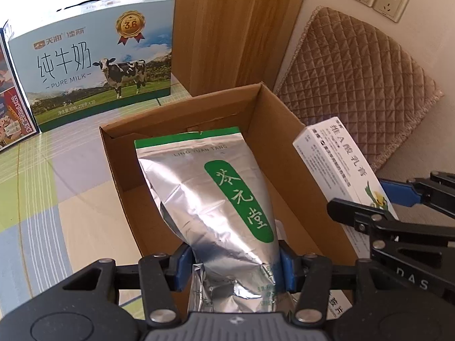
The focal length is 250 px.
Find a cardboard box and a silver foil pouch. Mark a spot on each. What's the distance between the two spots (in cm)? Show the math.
Cardboard box: at (95, 57), depth ≈ 31.3 cm
Silver foil pouch: at (204, 179), depth ≈ 13.8 cm
Gap in the image plane ≈ 28.8 cm
Depth gap = 31.3 − 13.8 = 17.5 cm
Straight-line distance = √(gap in the image plane² + depth gap²) = √(28.8² + 17.5²) = 33.7 cm
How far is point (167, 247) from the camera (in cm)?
30.0
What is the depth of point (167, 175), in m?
0.14
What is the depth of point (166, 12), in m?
0.31
